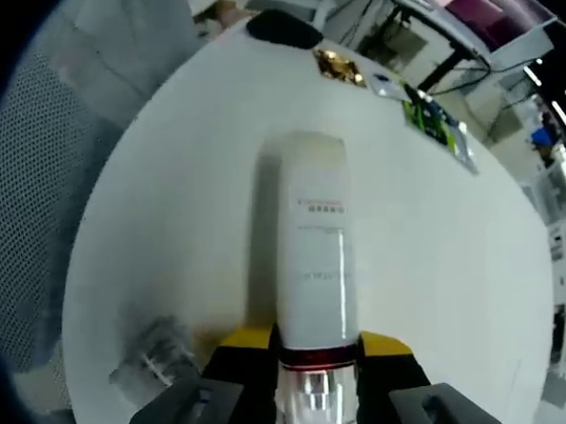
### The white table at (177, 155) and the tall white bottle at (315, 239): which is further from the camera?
The white table.

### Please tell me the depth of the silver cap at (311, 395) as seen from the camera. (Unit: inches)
3.0 inches.

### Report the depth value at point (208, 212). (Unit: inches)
5.4 inches.

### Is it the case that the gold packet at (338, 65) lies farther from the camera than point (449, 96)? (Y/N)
N.

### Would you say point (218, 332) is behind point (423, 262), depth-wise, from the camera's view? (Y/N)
N.

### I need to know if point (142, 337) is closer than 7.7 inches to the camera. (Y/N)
Y.

